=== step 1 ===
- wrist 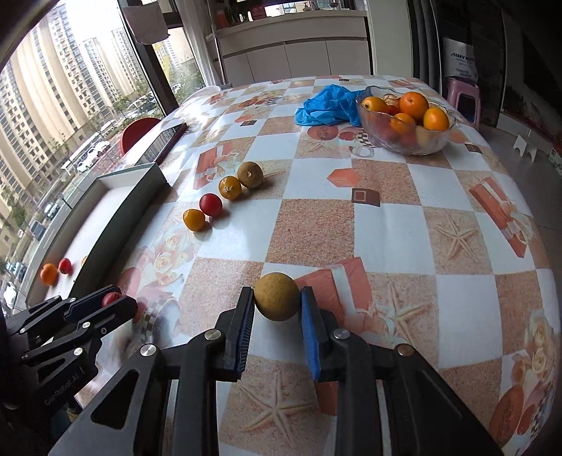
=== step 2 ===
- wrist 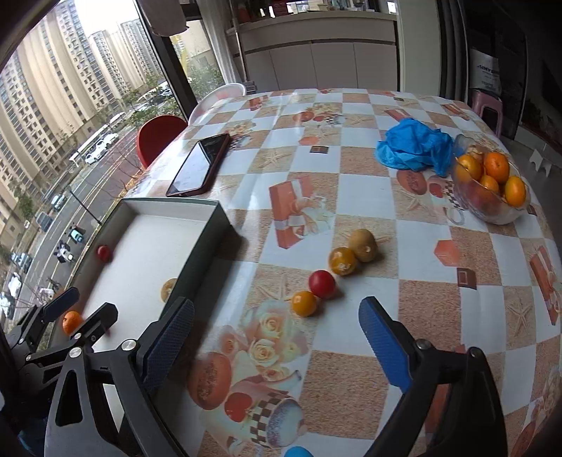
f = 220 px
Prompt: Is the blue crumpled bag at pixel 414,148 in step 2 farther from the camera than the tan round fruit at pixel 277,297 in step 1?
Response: yes

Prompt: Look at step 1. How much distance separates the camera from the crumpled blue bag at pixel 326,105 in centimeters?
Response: about 25.5 cm

